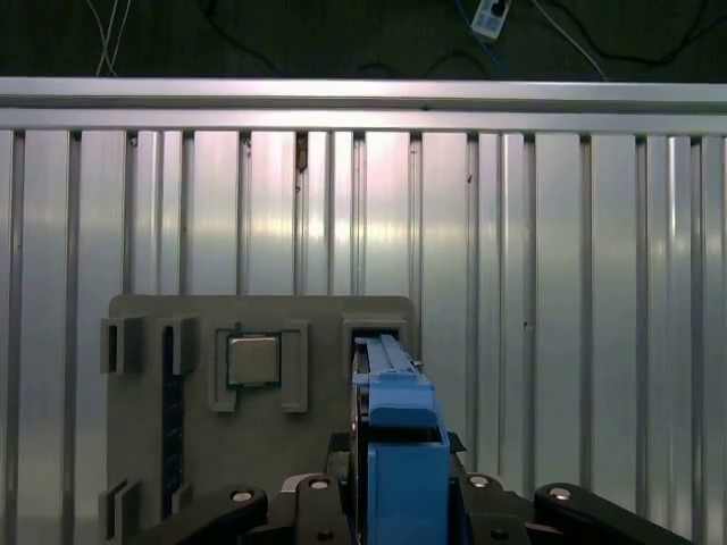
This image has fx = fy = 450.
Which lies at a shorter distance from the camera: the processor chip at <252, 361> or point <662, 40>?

the processor chip at <252, 361>

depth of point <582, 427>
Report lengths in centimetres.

31.2 centimetres

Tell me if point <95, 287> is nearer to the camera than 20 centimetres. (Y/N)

N

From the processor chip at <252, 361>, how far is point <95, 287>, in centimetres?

12.6 centimetres

